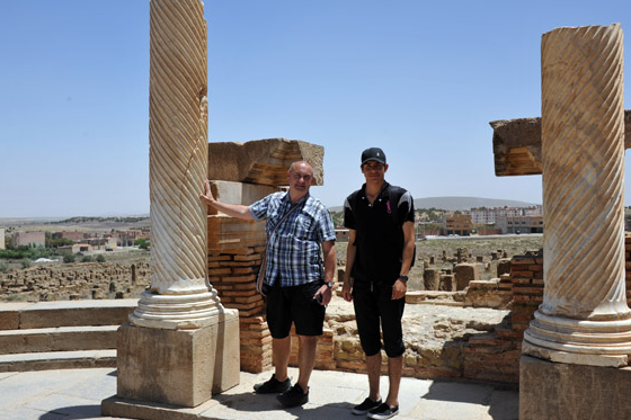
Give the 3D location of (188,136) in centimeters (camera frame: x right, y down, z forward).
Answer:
(-112, -65, 470)

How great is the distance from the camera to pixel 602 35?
3.57 m

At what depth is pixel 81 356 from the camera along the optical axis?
6355 mm

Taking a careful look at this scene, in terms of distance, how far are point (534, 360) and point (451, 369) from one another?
1.88 meters

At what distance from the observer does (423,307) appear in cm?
751

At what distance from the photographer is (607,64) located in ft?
11.7

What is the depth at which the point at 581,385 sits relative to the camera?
347 cm

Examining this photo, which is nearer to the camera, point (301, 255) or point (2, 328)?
point (301, 255)

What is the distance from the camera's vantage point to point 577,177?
3603 millimetres

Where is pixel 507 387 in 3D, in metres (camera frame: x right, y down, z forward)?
(1.83, 1.70, 5.12)

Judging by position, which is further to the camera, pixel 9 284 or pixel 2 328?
pixel 9 284

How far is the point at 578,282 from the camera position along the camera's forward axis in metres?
3.61

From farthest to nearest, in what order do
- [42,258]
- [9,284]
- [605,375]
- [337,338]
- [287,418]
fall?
[42,258], [9,284], [337,338], [287,418], [605,375]

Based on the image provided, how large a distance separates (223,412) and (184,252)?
1.38 m

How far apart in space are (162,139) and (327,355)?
9.37 feet

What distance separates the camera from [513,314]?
208 inches

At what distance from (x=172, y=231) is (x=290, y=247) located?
1.07 m

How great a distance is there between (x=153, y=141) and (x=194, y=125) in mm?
384

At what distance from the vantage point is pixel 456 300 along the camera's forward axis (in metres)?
8.66

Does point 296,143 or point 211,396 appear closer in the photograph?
point 211,396

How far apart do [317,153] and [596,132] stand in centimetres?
348

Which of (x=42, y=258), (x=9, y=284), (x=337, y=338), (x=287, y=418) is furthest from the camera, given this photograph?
(x=42, y=258)

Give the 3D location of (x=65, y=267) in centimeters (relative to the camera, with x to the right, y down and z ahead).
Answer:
(-1850, 426, 3928)
